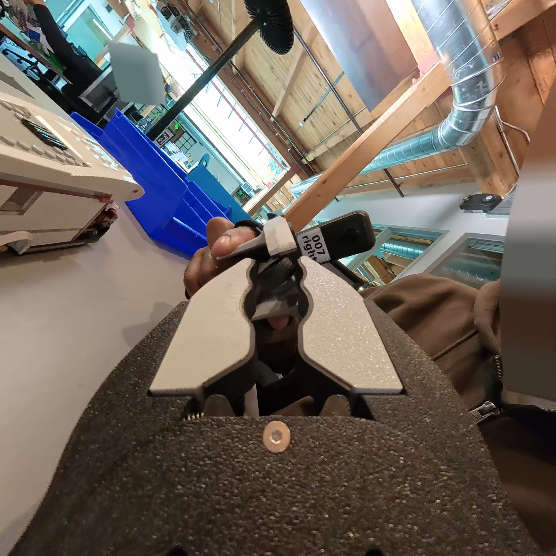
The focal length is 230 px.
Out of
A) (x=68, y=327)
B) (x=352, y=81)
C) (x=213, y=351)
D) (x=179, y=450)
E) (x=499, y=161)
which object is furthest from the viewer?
(x=499, y=161)

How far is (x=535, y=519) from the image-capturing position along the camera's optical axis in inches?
6.34

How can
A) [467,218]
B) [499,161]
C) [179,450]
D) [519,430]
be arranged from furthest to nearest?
[467,218], [499,161], [519,430], [179,450]

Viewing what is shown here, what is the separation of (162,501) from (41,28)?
9.176 feet

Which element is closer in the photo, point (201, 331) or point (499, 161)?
point (201, 331)

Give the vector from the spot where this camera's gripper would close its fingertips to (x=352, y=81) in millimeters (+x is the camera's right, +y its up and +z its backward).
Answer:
(606, 1593, -1756)

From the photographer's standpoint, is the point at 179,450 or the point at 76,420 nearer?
the point at 179,450

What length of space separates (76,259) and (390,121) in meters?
2.250

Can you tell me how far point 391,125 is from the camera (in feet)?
5.936

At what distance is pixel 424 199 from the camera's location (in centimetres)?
313.1

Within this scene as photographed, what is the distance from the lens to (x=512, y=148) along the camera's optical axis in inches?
80.56

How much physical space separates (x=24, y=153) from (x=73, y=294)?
9.7 cm

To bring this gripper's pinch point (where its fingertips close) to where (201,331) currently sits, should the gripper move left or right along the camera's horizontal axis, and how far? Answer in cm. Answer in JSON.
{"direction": "left", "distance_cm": 2.5}

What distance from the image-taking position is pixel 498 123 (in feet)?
6.343

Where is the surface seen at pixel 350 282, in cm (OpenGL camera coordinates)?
(25.3, -1.5, -81.8)

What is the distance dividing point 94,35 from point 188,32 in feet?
5.734

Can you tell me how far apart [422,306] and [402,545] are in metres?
0.316

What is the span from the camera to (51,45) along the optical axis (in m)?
1.640

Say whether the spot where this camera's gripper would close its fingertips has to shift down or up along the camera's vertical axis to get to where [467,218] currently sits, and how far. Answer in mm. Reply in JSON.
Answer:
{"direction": "up", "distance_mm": 586}

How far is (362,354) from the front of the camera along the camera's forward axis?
0.236 ft

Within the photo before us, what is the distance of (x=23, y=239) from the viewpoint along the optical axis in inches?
6.09

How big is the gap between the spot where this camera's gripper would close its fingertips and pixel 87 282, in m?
0.165

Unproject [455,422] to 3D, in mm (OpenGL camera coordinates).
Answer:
(42, -35, -56)

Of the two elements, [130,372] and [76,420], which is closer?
[130,372]

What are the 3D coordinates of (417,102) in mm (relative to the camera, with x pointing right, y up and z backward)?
(1074, 1354, -1796)

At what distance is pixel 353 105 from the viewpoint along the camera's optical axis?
3.618m
